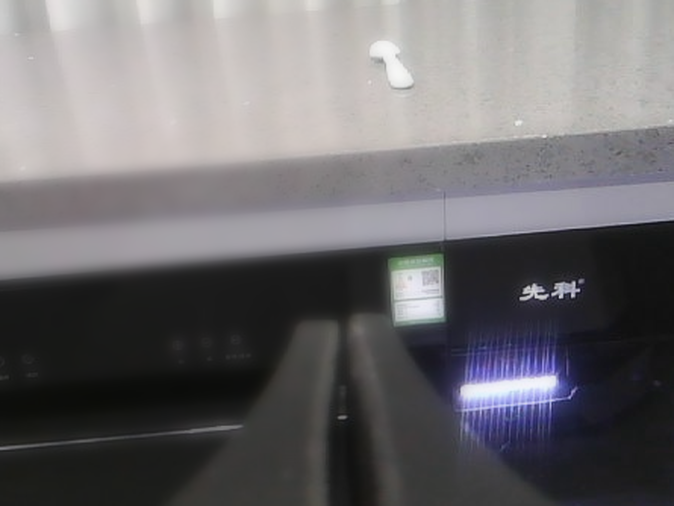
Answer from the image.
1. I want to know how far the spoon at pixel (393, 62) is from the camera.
766 millimetres
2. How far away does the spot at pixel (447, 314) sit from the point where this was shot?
651 millimetres
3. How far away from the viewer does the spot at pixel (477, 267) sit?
630 millimetres
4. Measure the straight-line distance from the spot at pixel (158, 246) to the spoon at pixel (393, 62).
320 millimetres
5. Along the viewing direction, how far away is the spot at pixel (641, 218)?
611 millimetres
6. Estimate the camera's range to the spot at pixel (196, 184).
577 millimetres
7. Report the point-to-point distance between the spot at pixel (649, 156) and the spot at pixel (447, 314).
206 millimetres
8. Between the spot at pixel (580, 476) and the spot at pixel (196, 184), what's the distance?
456 millimetres
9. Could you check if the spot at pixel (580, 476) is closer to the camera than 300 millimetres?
no
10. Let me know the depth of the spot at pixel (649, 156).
574 millimetres
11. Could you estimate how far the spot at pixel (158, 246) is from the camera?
607 millimetres
